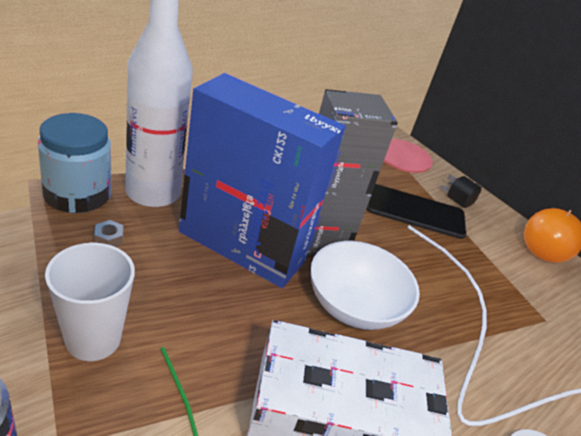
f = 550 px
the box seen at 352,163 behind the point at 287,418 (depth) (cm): 16.9
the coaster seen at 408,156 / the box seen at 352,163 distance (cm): 36.8
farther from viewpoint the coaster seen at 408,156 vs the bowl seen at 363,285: coaster
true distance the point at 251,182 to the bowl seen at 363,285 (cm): 20.4
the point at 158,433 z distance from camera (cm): 49.4
